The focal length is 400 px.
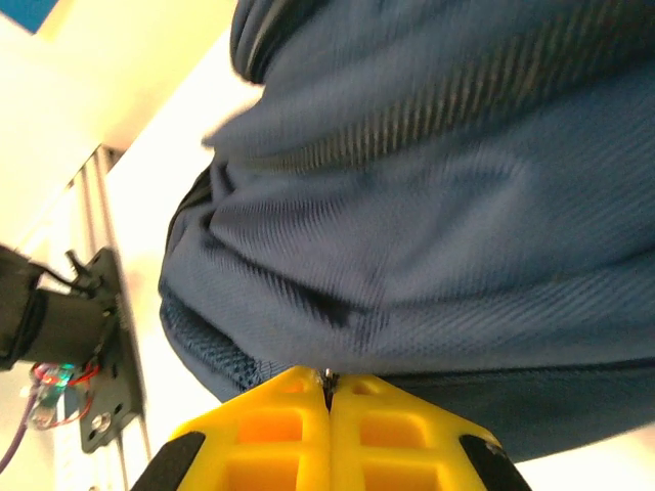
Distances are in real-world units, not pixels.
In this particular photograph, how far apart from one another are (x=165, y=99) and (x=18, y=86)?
6.48 inches

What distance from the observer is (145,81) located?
53.0cm

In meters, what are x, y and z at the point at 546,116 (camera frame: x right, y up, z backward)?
(0.041, 0.024, -0.075)

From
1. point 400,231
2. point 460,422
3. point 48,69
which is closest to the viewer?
point 460,422

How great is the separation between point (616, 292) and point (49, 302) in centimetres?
37.5

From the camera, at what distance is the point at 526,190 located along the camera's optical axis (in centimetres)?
7.4

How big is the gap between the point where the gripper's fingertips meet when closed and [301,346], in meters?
0.01

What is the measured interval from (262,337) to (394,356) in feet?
0.12

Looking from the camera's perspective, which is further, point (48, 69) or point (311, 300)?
point (48, 69)

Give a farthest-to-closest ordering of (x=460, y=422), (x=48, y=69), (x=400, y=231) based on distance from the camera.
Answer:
(x=48, y=69) > (x=400, y=231) > (x=460, y=422)

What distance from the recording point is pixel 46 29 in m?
0.45

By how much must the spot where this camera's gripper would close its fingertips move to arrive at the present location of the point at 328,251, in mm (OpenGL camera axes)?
(-1, 32, -7)

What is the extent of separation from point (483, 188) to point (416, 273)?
22 millimetres

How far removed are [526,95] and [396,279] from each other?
4.4cm

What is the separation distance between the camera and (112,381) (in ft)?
1.10

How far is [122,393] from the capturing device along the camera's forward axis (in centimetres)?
32.1

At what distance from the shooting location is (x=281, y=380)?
0.08 m

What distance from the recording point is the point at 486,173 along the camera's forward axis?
0.08 meters

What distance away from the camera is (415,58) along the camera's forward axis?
7.9 cm

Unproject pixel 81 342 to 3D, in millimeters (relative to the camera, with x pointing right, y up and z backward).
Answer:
(-207, -82, -338)

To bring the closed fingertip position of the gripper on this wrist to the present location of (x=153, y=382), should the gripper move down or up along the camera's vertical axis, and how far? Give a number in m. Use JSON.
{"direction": "down", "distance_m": 0.075}

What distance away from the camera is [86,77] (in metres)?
0.50

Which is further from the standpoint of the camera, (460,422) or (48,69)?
(48,69)

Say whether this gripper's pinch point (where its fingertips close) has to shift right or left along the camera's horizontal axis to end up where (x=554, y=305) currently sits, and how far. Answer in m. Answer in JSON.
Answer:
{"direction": "right", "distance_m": 0.041}

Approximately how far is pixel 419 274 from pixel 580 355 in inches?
1.36

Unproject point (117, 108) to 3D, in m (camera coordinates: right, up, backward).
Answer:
(-0.281, 0.184, -0.538)

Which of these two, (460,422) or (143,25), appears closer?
(460,422)
